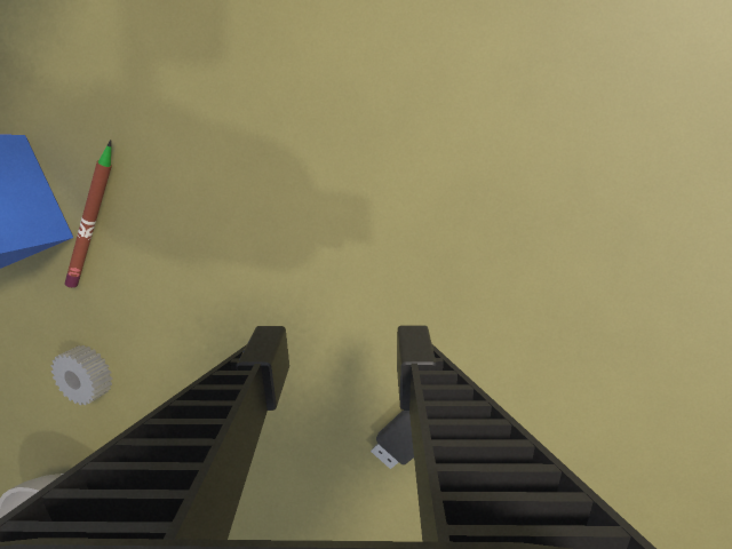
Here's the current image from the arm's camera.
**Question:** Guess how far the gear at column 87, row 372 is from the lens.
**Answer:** It's 26.7 cm away.

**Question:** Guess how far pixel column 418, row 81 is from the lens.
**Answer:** It's 16.5 cm away.

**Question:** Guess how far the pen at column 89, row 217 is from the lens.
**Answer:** It's 23.6 cm away.

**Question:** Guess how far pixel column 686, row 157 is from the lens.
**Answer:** It's 14.4 cm away.

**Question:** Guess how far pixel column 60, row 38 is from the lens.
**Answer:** It's 21.4 cm away.

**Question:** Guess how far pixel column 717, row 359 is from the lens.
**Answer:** It's 15.9 cm away.

